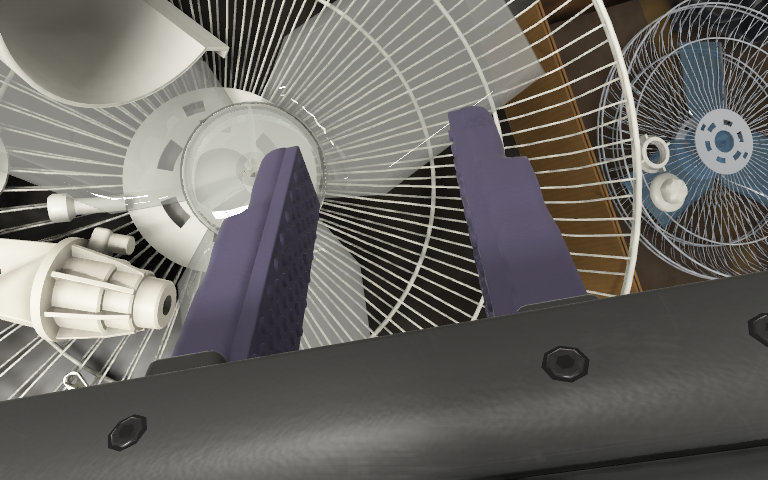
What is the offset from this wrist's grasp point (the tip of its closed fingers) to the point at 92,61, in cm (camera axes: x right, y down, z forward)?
(-12.6, -5.7, 9.4)

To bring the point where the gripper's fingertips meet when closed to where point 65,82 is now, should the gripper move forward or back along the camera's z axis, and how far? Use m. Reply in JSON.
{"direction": "forward", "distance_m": 0.073}

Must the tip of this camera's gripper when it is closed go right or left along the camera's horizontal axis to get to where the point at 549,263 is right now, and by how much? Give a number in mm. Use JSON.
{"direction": "right", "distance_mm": 27}

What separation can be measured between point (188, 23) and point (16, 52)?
76mm

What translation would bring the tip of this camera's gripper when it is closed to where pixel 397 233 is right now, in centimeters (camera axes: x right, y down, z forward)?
(0.9, 1.8, 17.0)

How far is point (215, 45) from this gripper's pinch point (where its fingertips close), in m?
0.15

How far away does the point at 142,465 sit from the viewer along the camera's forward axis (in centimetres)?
6.1

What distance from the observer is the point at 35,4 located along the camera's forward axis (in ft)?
0.84

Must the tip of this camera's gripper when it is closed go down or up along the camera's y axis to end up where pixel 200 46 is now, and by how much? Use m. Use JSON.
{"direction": "up", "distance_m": 0.067}

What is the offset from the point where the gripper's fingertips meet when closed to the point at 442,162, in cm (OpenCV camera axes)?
(3.5, -2.4, 17.8)

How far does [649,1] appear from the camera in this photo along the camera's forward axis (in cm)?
88.3

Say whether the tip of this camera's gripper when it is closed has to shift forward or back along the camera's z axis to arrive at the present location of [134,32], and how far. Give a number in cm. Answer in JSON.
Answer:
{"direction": "forward", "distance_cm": 10.8}

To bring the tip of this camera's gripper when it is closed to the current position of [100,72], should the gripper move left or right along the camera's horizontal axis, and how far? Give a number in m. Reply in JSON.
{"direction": "left", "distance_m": 0.122}

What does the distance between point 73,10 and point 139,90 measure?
0.191 ft

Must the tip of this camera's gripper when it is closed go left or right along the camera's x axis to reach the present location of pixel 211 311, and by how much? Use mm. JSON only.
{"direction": "left", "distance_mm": 30}

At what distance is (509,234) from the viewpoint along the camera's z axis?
97 mm

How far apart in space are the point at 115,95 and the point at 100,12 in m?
0.06

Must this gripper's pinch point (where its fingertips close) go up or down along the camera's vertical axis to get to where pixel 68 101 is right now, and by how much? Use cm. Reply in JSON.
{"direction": "up", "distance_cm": 3.1}

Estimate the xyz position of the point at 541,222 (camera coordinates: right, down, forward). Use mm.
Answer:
(28, -3, 98)

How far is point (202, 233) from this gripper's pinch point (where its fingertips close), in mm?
167
